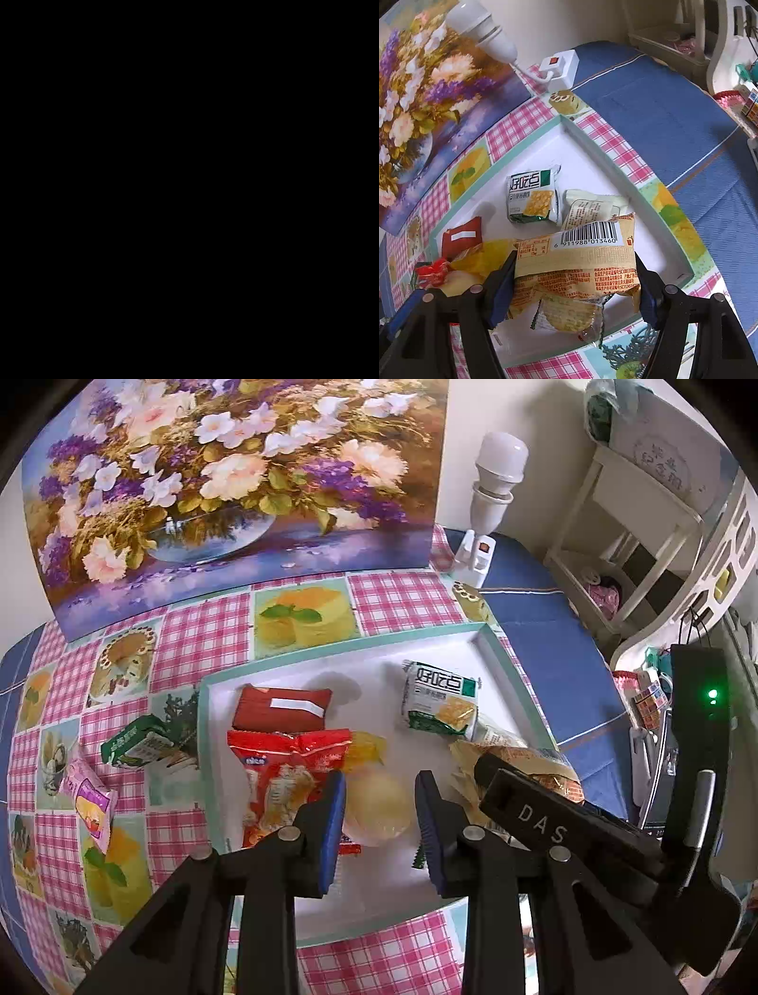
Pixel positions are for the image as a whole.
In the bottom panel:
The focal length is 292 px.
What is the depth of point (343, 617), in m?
0.309
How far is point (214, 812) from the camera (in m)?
0.184
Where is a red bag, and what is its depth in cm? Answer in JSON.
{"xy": [284, 776], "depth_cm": 13.7}
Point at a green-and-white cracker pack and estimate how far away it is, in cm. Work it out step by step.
Pixel: (441, 700)
Edges: (404, 692), (477, 708)
Size in pixels = sqrt((477 - 404)**2 + (708 - 692)**2) = 75 px
Actual size ~ 6.5 cm
Distance from the camera = focal length * actual size / size in pixels = 292 * 6.5 / 75 = 25.3 cm
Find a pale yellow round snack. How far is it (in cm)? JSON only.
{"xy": [376, 807], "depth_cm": 11.3}
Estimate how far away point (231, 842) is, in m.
0.190
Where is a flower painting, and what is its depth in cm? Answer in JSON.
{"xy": [228, 488], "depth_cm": 22.1}
